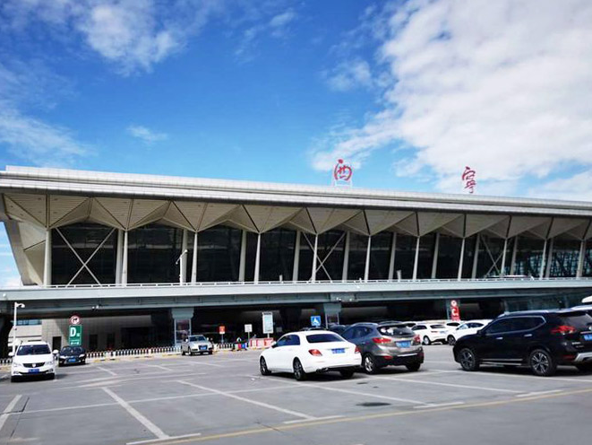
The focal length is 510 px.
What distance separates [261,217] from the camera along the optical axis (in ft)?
181

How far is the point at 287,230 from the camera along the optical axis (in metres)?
61.1

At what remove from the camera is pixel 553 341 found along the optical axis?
13112mm

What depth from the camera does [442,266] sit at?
71296mm

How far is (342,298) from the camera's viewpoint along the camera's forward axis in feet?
175

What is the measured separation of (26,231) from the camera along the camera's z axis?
5749 cm

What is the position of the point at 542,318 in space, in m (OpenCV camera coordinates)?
(6.59, 2.58, 13.64)

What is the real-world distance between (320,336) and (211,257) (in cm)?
4425

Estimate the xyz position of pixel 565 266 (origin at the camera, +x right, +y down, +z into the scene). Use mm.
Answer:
(41162, 6775, 77841)

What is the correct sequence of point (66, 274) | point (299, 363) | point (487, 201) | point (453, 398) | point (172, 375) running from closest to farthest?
point (453, 398) < point (299, 363) < point (172, 375) < point (66, 274) < point (487, 201)

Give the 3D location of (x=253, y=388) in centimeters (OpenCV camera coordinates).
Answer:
(-119, 468, 1445)

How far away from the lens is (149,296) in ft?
149

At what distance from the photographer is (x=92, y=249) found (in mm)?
53673

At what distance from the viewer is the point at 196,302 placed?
47726mm

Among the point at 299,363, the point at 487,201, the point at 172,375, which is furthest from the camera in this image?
the point at 487,201

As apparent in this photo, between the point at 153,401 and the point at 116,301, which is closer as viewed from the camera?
the point at 153,401

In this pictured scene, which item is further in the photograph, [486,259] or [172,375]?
[486,259]

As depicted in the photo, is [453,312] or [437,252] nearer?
[453,312]

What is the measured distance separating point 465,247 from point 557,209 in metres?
13.0

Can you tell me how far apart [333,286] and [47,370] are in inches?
1341

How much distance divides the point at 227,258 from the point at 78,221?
1688 cm

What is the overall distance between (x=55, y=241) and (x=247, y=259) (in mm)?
20739

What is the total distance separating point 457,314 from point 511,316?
28634 mm
